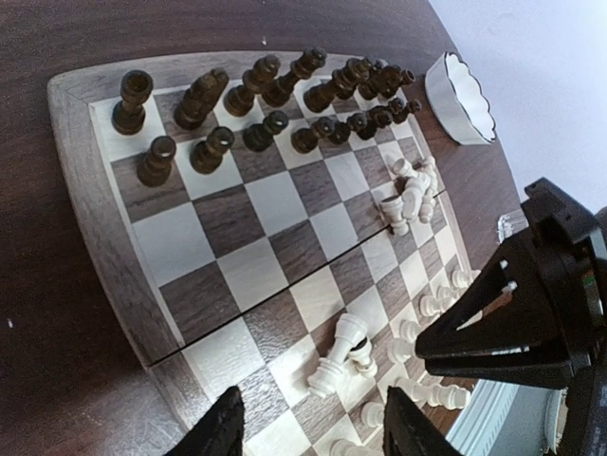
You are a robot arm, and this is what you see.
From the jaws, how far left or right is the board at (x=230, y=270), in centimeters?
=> Left 4.1 centimeters
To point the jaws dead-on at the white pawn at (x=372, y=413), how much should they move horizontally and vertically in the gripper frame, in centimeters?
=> Right 3.5 centimeters, then down 8.5 centimeters
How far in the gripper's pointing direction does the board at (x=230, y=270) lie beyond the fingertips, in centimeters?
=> Approx. 6.5 centimeters
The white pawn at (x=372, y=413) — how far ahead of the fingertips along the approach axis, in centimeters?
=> Approx. 5.2 centimeters
